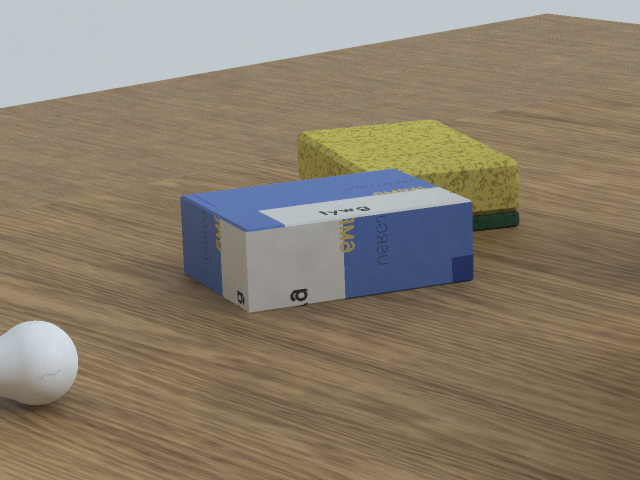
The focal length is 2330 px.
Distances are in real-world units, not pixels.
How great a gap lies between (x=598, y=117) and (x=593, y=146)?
2.70 inches

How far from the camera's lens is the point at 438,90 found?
603.2 centimetres

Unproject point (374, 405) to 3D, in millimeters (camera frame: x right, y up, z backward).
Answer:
(16, -49, -685)

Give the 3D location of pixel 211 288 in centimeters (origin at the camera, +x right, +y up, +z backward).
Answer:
(-3.8, -1.7, -81.8)

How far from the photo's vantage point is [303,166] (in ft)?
3.13

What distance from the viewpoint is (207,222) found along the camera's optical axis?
2.668ft

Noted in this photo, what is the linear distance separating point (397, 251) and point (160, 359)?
107 millimetres

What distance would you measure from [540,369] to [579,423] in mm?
54

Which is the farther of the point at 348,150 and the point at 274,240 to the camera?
the point at 348,150

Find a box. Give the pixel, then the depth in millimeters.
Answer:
[326,239], 793 millimeters

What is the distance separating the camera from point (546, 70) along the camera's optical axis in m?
6.27

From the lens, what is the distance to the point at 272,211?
0.81m

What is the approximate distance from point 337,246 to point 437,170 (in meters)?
0.10

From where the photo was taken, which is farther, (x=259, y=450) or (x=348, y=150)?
(x=348, y=150)

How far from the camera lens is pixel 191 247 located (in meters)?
0.83

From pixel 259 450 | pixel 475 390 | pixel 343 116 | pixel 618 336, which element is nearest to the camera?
pixel 259 450

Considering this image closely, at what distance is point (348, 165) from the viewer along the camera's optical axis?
89.6 cm

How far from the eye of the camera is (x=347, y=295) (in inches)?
31.51
